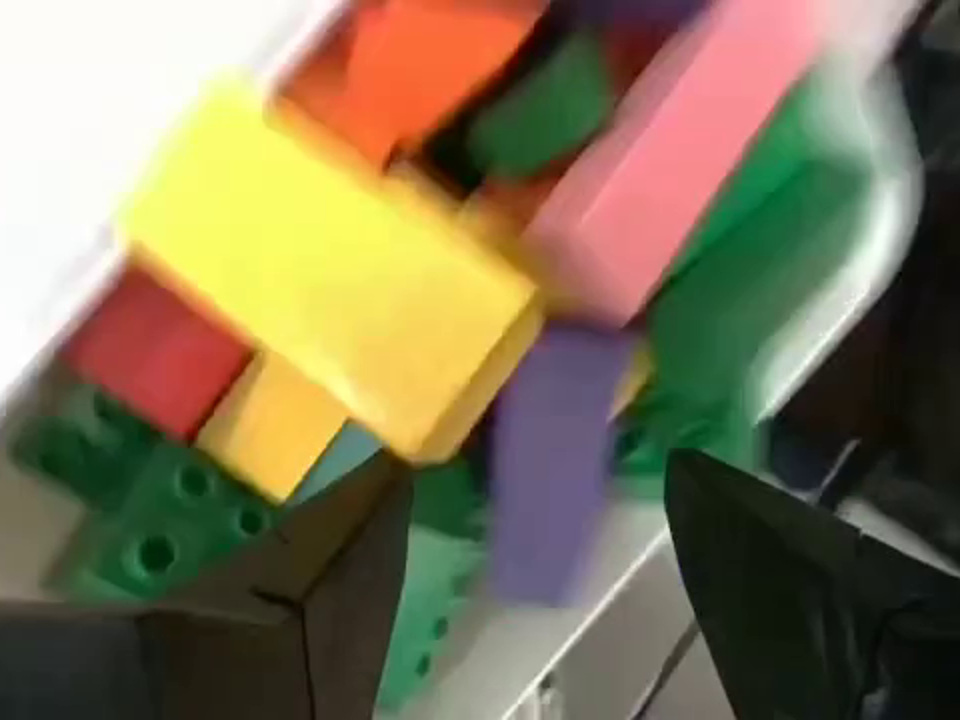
If the green square block at <545, 119> were set centered on the long yellow block at <337, 263>, would some of the long yellow block at <337, 263> still show around it when seen from above?
yes

Of the long purple block at <549, 463> and the long yellow block at <337, 263>, how many sit further left in the photo than the long yellow block at <337, 263>: none or one?
none

In a NumPy image array indexed as img[row, col] with row 0 at the top, is the row index of the green square block at <545, 119> larger than that of the long purple block at <549, 463>?
no

Should a claim that the long purple block at <549, 463> takes up less space than the green square block at <545, 119> be corrected?
yes

Were the photo printed and hung upside down on a wall, which of the long purple block at <549, 463> or the long yellow block at <337, 263> would be seen nearer the ceiling?
the long purple block

